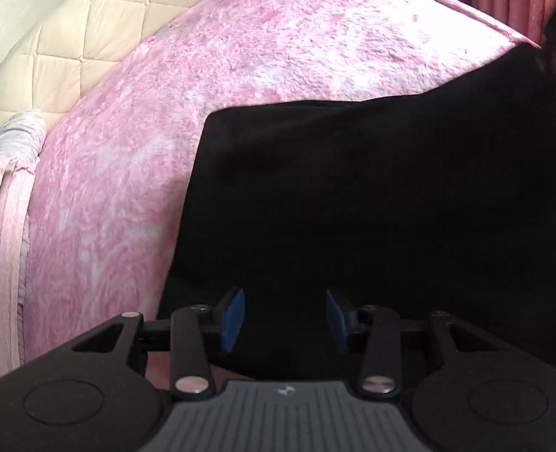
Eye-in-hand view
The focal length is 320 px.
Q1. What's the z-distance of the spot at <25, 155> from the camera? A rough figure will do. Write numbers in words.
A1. fifty-five centimetres

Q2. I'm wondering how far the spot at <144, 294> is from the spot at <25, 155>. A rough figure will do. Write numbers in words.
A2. fifty-five centimetres

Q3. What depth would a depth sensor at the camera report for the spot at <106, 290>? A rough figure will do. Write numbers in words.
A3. thirty-six centimetres

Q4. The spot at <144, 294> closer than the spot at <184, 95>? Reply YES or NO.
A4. YES

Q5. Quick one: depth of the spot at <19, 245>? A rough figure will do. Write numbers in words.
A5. forty-two centimetres

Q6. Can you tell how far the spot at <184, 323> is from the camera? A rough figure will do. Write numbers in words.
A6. nine centimetres

